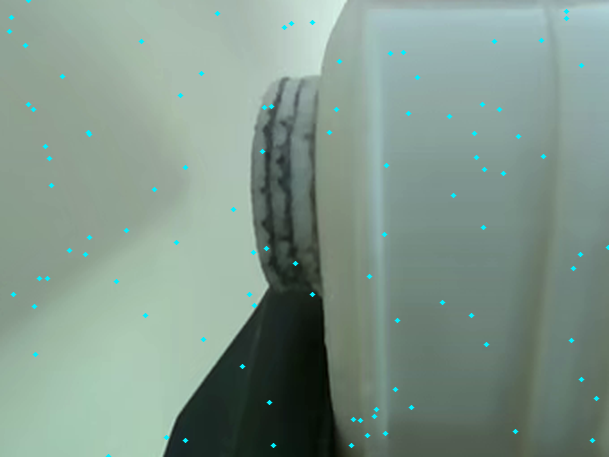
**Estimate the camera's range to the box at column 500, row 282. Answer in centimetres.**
5.3

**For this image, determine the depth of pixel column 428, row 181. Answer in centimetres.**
5.3

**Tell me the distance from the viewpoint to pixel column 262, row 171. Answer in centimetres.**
6.2

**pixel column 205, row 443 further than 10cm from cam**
no

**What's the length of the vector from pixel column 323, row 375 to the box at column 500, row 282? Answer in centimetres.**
2.0

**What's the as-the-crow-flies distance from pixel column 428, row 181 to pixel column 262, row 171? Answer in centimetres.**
1.6

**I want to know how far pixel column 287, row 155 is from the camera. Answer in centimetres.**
6.1

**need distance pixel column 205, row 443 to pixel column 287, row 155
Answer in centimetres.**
2.5

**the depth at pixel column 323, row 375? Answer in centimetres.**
6.5

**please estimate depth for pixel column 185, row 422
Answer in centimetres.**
6.3

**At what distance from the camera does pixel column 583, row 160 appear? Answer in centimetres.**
5.1

